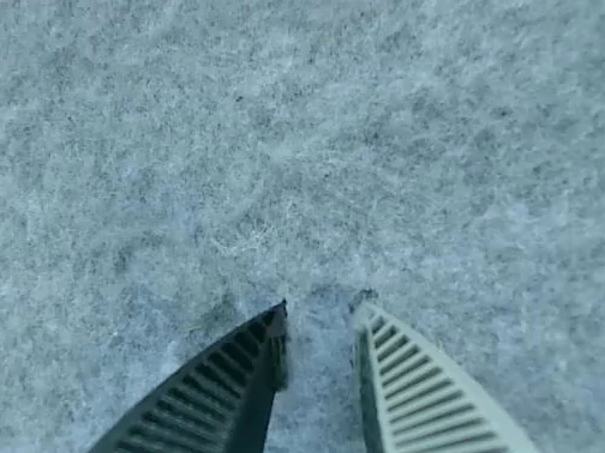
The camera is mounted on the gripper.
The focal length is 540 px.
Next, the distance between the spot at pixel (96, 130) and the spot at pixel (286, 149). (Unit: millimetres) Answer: 63 mm
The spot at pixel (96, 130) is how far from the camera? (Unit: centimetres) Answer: Its depth is about 16.1 cm.
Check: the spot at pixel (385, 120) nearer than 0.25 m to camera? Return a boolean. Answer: True
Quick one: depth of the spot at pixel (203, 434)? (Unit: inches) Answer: Its depth is about 3.4 in.
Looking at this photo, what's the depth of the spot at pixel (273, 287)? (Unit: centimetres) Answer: The depth is 13.6 cm.
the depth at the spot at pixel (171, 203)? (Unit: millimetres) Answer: I'd say 149 mm.
